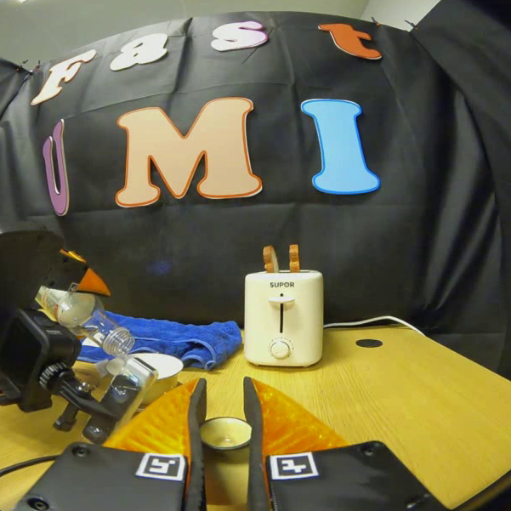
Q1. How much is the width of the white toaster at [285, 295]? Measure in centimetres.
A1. Somewhere near 12.8 centimetres.

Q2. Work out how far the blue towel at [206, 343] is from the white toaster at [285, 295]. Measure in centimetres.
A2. Approximately 16.1 centimetres.

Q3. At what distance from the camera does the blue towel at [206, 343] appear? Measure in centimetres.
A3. Estimated at 43.4 centimetres.

